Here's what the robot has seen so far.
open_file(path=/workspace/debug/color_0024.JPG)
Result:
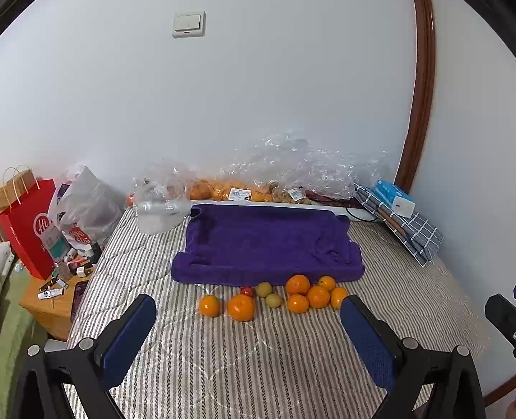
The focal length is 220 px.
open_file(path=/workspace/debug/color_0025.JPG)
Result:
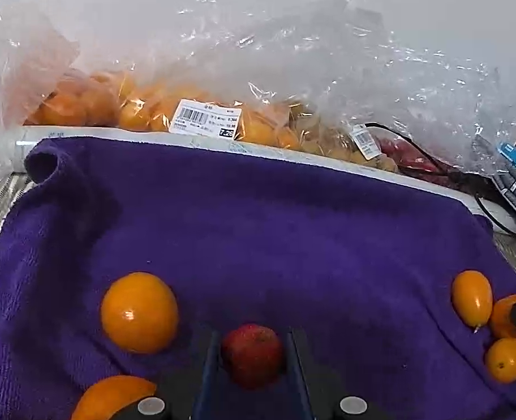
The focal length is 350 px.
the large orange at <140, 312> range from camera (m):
0.125
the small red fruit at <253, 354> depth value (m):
0.106
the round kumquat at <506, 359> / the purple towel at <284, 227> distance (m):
0.175
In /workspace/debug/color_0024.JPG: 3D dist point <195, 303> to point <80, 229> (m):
0.460
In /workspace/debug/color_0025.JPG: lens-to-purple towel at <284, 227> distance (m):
0.234
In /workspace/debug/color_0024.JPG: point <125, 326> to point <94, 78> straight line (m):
0.722
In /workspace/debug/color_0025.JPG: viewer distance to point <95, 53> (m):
0.307
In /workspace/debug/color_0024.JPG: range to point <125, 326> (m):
0.068
